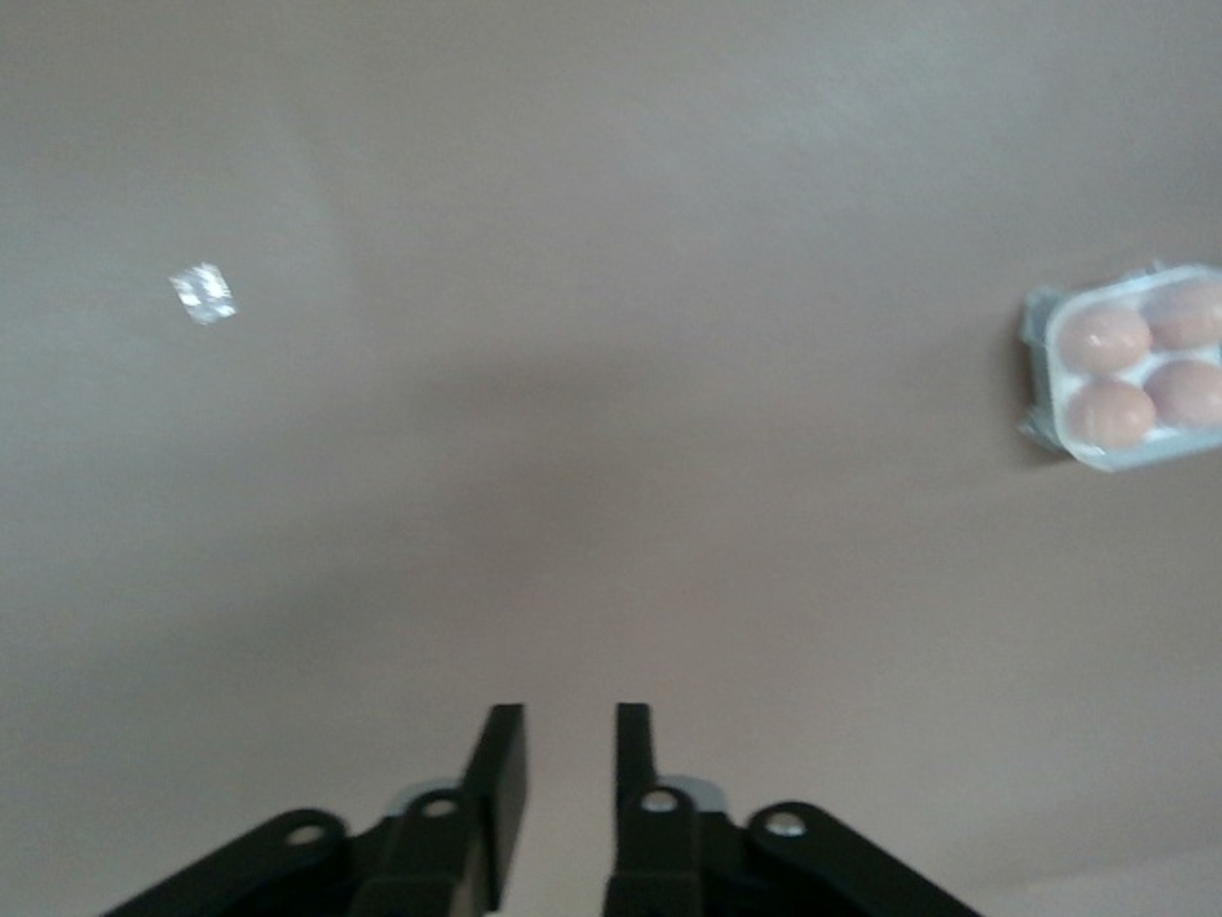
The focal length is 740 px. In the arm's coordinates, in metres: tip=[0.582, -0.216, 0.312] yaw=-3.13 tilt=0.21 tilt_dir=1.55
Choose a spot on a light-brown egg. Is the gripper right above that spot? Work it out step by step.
Light-brown egg: pixel (1186, 390)
Spot straight below the gripper: (602, 420)
Offset right in the image ≈ 0.328 m
Offset up in the image ≈ 0.023 m
Image right, in the arm's axes = (cos(yaw), sin(yaw)) = (cos(-3.13), sin(-3.13)) = (-1.000, -0.012)
Image up, in the arm's axes = (-sin(yaw), cos(yaw)) = (0.012, -1.000)
Move = offset right × image right + offset up × image up = 0.328 × (-1.000, -0.012) + 0.023 × (0.012, -1.000) = (-0.328, -0.027) m
Goal = tip + move = (0.582, -0.216) + (-0.328, -0.027) = (0.254, -0.243) m
Distance to move = √((-0.328)² + (-0.027)²) = 0.329 m
Lined up (within 0.02 m)? 0.329 ≥ 0.02, so no
